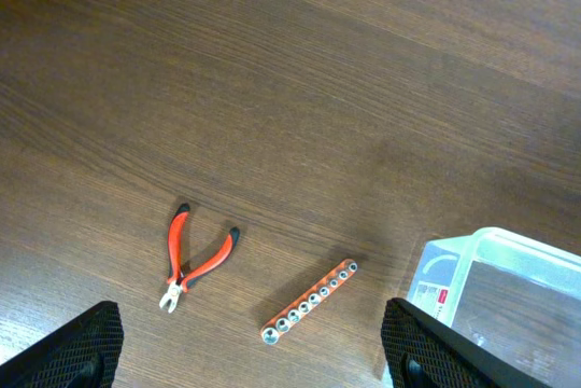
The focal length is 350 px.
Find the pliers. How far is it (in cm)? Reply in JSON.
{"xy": [181, 283], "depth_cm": 35.8}
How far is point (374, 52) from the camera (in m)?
0.41
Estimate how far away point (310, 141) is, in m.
0.39
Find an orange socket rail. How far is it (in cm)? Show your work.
Pixel: (316, 294)
Edge pixels: (264, 339), (353, 260)
Size in the image = √((353 − 264)² + (339 − 260)²) = 119 px
Physical size ≈ 12.4 cm
Distance = focal length × physical size ÷ size in the image = 350 × 12.4 ÷ 119 = 36.5 cm
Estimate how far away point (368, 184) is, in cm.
38.4
